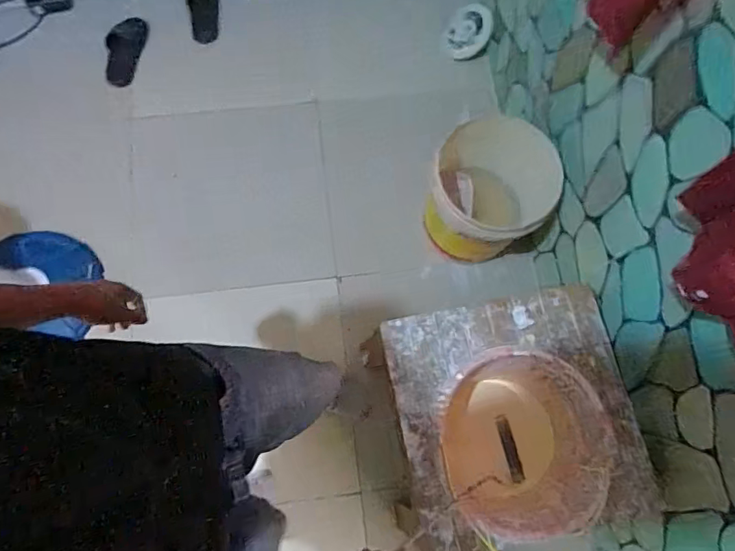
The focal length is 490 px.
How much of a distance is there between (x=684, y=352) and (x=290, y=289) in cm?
99.2

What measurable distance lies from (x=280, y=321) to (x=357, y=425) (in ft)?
1.218

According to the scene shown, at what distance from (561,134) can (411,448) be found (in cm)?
81.2

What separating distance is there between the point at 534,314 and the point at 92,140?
1.549 m

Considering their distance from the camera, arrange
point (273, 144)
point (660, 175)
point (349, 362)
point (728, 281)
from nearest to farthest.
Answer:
point (728, 281)
point (660, 175)
point (349, 362)
point (273, 144)

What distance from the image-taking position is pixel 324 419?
138.0 centimetres

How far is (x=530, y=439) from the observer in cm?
87.6

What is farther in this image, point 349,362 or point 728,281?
point 349,362

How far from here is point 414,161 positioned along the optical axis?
1.611m

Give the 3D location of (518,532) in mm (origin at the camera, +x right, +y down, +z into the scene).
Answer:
(220, 375, 722)

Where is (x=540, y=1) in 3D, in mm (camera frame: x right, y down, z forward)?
(439, -697, 1260)

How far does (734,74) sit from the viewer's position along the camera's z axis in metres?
0.693

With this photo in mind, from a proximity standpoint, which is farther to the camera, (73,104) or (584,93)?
(73,104)

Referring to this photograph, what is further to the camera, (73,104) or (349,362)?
(73,104)

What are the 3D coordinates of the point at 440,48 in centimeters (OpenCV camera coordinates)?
(24.3, -75.8, 165.5)

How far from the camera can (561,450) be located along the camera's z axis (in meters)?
0.848

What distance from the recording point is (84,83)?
1.684 metres

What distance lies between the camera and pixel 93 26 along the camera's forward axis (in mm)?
1655

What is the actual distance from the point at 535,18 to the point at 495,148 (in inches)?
14.44

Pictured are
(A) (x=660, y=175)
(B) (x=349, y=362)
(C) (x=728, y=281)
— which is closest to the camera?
(C) (x=728, y=281)

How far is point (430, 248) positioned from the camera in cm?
149.1

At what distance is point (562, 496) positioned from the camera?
0.773 meters

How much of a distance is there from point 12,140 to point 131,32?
1.788 ft
